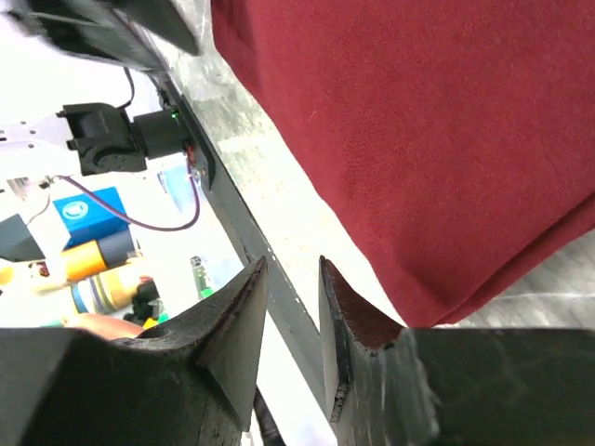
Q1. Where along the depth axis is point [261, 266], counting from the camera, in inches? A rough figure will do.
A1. That's 5 in.

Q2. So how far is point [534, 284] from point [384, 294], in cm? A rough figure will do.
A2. That's roughly 10 cm.

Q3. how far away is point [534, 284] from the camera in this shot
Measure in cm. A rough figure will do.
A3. 13 cm from the camera.

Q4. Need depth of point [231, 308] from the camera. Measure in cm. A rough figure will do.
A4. About 9 cm.

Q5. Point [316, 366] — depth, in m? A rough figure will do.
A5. It's about 0.38 m away.

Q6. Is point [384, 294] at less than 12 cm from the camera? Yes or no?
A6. no

